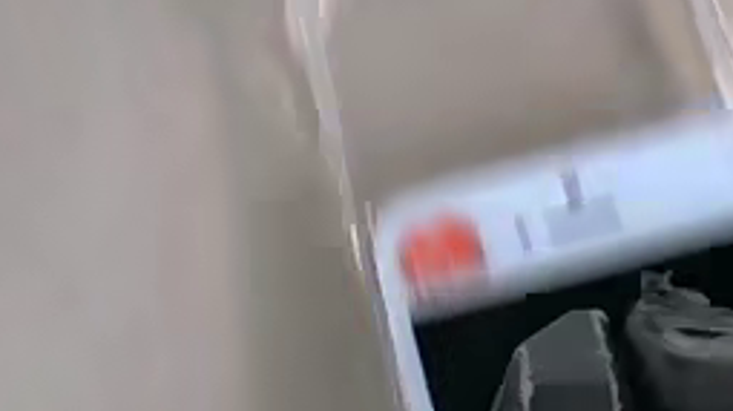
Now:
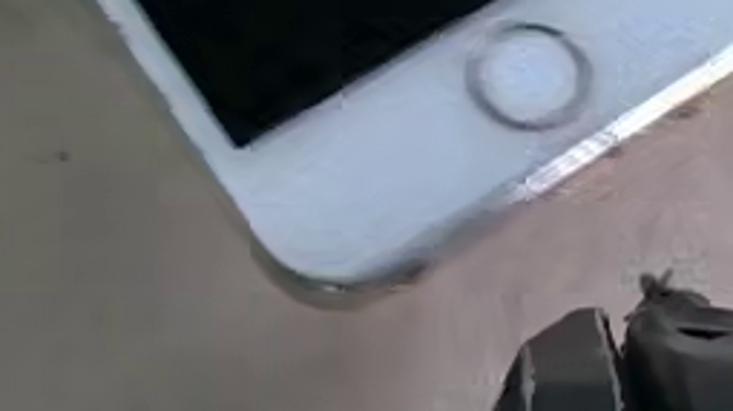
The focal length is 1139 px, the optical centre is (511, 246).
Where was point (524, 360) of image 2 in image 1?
on the gripper
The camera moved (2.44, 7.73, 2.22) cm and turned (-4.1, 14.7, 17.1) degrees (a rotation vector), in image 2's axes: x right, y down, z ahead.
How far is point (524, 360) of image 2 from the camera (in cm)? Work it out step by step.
Match in image 1: it moves with the camera, so can't triangulate
Estimated depth ≈ 8.2 cm
